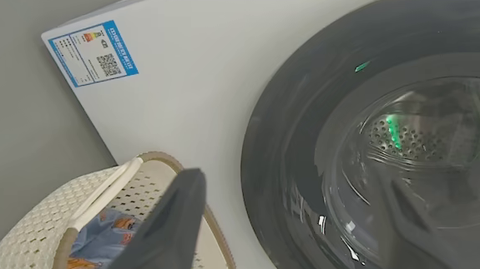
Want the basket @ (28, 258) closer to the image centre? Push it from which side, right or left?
Left
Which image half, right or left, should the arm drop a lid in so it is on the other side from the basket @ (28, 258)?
Right
